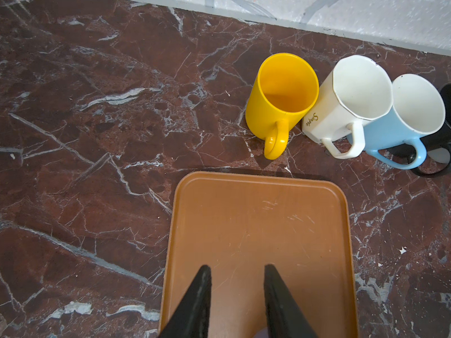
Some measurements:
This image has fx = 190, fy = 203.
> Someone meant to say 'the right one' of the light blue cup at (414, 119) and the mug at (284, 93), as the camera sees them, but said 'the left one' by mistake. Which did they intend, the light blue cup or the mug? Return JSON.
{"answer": "the light blue cup"}
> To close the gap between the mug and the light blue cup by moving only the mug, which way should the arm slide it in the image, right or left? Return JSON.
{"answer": "right"}
